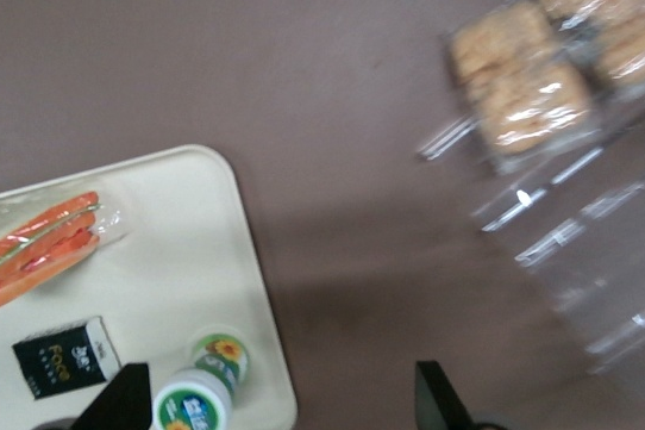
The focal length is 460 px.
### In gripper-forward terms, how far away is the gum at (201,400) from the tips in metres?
0.140

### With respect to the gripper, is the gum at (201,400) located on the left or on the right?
left

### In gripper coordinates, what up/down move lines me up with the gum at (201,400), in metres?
down 0.094

